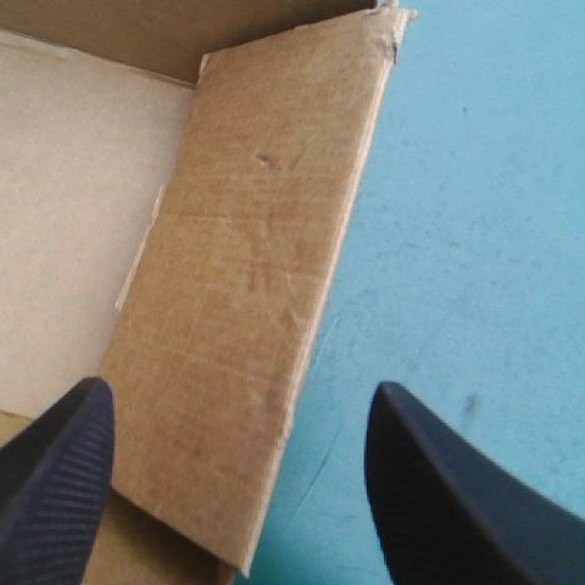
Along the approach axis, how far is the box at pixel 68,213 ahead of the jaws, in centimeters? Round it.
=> 17 centimeters
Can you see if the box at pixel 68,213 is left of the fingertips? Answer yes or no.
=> yes
